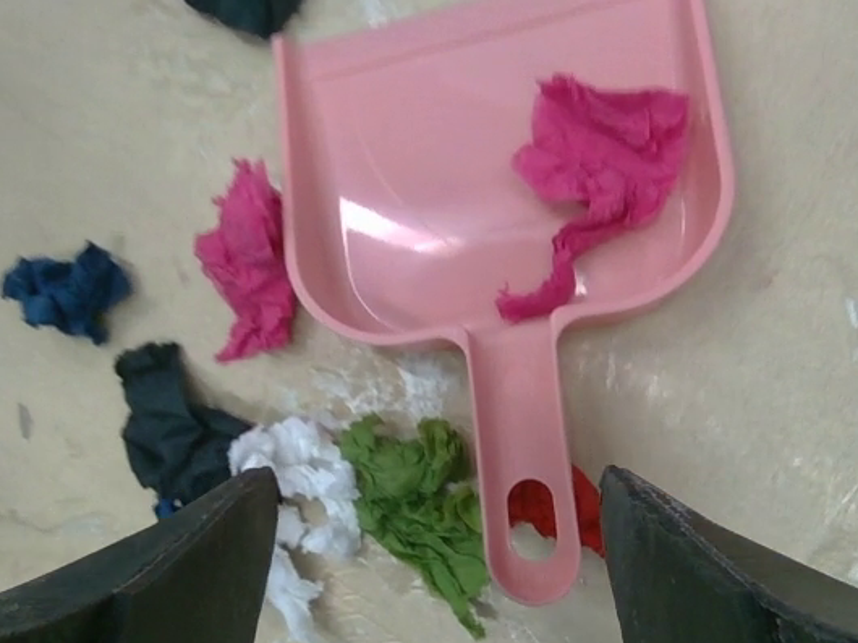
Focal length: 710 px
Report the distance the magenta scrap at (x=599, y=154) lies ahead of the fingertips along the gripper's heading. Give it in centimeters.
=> 12.9
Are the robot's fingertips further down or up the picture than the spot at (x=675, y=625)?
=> up
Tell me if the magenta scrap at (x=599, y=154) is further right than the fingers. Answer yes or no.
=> yes
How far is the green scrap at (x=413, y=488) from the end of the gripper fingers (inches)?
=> 3.1
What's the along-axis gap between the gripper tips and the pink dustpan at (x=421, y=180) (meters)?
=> 0.143
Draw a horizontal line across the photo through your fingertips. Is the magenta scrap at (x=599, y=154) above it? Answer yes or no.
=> yes
